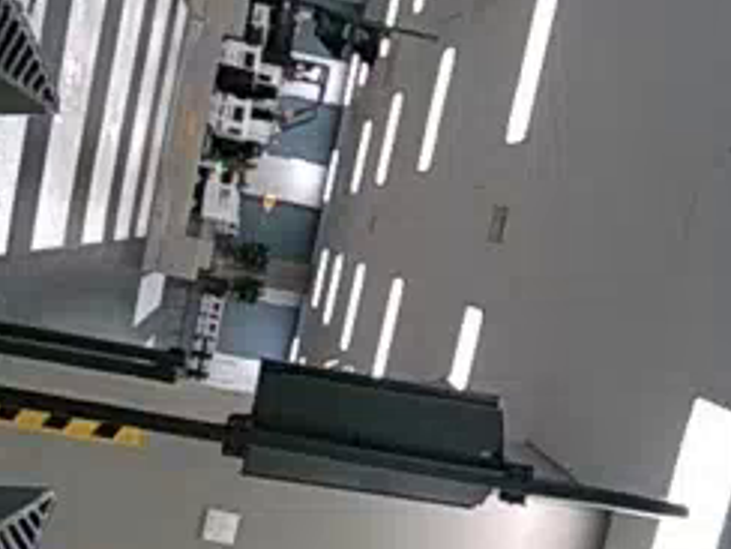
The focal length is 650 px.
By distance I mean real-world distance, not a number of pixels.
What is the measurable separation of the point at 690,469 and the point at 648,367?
45.8 centimetres

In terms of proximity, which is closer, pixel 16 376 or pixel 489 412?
pixel 489 412

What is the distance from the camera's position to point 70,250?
3.67 meters

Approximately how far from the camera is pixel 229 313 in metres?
10.92

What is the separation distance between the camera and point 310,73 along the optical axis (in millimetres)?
10603

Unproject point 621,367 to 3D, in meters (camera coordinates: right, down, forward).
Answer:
(1.060, 0.393, 2.828)

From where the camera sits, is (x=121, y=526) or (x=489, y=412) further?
(x=121, y=526)

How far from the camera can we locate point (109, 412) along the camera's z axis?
5.372 ft

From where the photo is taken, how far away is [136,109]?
15.405 feet

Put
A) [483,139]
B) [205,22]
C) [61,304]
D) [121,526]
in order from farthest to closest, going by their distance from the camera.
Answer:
[205,22] → [483,139] → [61,304] → [121,526]

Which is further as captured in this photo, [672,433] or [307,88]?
[307,88]

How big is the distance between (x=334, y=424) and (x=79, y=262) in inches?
109.71

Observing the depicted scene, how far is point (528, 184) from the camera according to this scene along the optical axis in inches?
161.39

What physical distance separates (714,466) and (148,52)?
434.1cm

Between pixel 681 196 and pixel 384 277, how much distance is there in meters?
4.71

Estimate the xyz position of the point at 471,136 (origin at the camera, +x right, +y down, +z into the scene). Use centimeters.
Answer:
(82.2, -109.2, 531.6)

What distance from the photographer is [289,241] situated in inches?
433.51

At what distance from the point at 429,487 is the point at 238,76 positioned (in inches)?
287.34

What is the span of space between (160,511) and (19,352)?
81.6 centimetres

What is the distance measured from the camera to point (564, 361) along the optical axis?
327.0 centimetres

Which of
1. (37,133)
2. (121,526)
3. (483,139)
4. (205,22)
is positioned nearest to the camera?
(121,526)

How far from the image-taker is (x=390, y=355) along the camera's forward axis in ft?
21.15

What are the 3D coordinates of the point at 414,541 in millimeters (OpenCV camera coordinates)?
(187, 1043, 2522)
